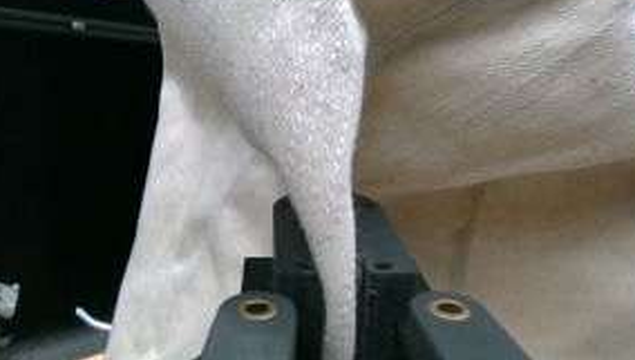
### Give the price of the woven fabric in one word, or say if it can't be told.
Unknown

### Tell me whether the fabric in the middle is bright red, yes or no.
No, it's off-white.

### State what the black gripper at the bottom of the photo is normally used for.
A gripper is normally used for grasping and holding objects.

### Say how far the spot @ (334, 269) is from pixel (34, 121). [m]
1.233 metres

### Along the viewing direction, how far away is pixel (48, 197) in m?
1.164 metres

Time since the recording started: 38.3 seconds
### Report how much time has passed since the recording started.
38.3 seconds have passed since the recording started.

